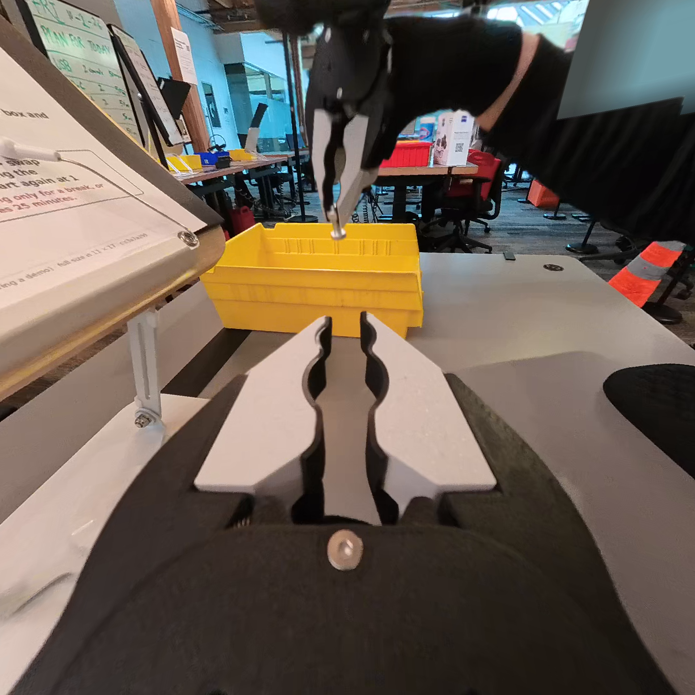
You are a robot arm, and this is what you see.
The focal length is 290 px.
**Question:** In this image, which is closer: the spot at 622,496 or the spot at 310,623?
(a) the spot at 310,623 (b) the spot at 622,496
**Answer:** (a) the spot at 310,623

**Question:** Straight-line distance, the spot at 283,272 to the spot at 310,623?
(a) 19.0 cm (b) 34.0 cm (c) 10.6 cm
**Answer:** (b) 34.0 cm

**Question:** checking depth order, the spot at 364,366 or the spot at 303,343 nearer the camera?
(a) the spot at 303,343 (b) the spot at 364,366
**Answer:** (a) the spot at 303,343

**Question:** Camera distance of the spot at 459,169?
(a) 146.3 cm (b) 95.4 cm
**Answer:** (a) 146.3 cm

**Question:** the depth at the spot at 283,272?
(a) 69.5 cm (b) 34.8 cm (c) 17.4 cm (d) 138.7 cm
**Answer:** (b) 34.8 cm

